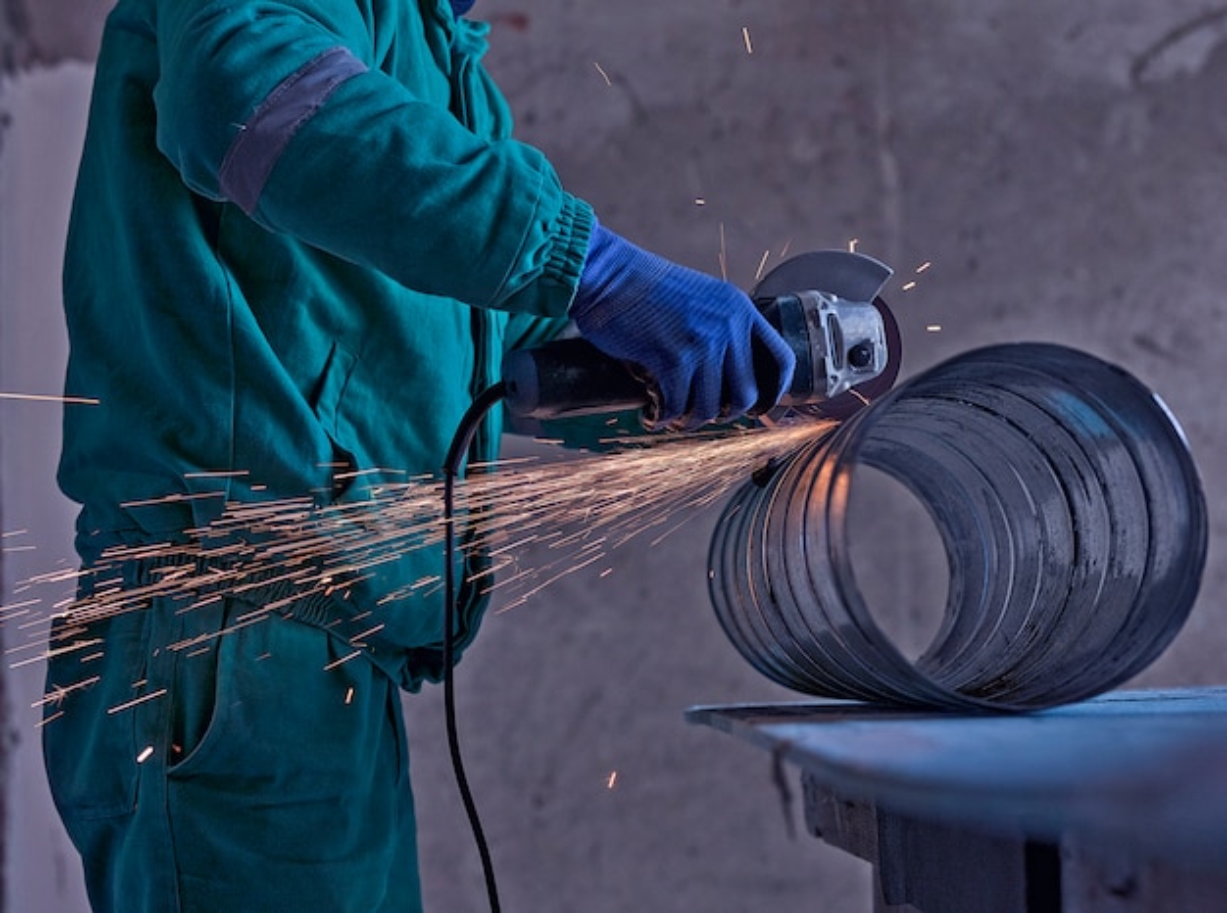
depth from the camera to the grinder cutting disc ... 4.9 feet.
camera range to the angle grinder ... 4.7 feet.
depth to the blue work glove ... 4.6 feet.
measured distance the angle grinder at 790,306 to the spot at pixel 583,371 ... 0.5 feet.
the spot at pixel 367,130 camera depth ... 4.3 feet.
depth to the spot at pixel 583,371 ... 4.6 feet.
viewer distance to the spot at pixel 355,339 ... 4.8 feet.
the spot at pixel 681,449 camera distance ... 5.4 feet.
